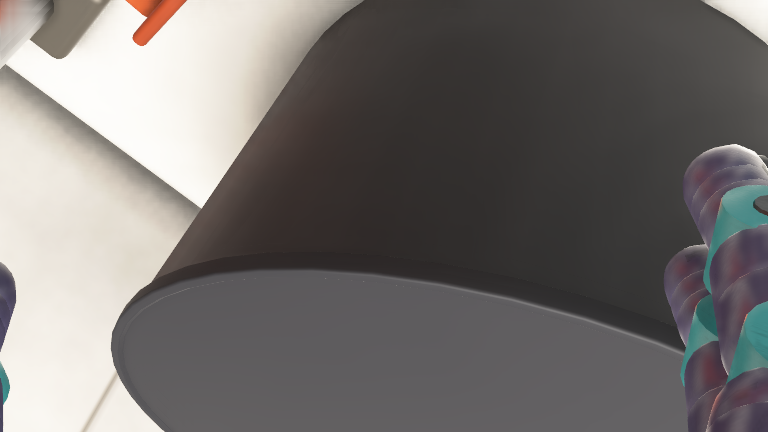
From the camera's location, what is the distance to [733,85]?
0.343 metres

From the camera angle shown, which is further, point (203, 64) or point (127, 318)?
point (203, 64)

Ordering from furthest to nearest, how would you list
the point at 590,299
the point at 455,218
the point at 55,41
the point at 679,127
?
the point at 55,41 → the point at 679,127 → the point at 455,218 → the point at 590,299

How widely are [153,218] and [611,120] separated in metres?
0.520

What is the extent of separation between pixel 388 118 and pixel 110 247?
437 millimetres

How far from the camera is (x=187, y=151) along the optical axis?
63.5cm

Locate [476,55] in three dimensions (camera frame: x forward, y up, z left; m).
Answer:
(0.336, 0.079, -0.045)

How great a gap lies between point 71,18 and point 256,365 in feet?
1.057

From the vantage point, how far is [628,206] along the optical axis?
0.269 metres

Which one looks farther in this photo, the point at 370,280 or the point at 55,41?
the point at 55,41

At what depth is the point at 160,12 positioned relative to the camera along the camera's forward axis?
16.53 inches

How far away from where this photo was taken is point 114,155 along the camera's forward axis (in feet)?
2.256

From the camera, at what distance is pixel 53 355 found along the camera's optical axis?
596 mm

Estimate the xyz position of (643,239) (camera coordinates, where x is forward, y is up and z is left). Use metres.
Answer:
(0.260, -0.009, -0.098)

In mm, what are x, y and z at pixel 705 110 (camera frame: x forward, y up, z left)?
(320, 49, -150)

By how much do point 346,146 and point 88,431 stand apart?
0.431 metres

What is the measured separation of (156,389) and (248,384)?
8.8cm

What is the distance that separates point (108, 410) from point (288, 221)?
0.420 metres

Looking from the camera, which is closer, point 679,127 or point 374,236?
point 374,236

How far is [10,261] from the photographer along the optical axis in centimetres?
59.4

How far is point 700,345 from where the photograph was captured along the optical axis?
10.4 centimetres

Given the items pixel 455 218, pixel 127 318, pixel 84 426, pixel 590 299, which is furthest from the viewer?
pixel 84 426

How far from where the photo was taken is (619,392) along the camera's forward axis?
0.263 metres
